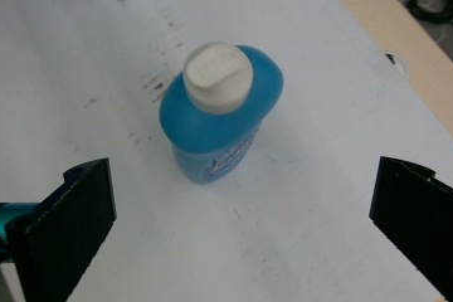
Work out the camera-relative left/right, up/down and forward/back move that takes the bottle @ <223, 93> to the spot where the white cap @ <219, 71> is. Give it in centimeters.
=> Left: 0.2 cm, up: 0.9 cm and back: 0.5 cm
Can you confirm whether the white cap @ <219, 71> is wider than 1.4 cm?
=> Yes
